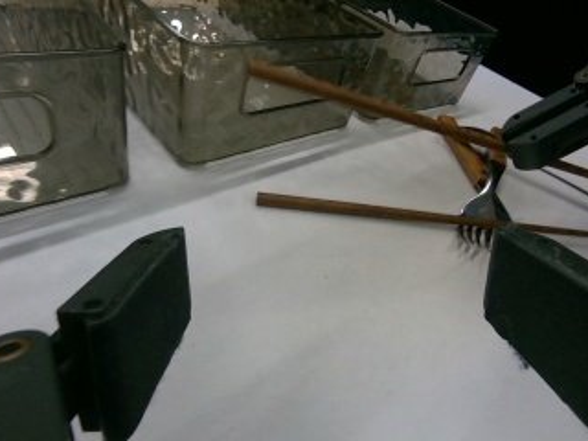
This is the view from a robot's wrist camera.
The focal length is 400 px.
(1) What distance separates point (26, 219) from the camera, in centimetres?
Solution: Around 19.1 centimetres.
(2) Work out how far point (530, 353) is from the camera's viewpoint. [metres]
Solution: Estimated at 0.081 metres.
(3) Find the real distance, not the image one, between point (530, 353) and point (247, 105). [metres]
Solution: Close to 0.199 metres.
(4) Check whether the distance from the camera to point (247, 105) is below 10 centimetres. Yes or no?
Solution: no
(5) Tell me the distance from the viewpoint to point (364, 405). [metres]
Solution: It's about 0.160 metres away.
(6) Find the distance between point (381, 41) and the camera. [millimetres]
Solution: 301 millimetres.
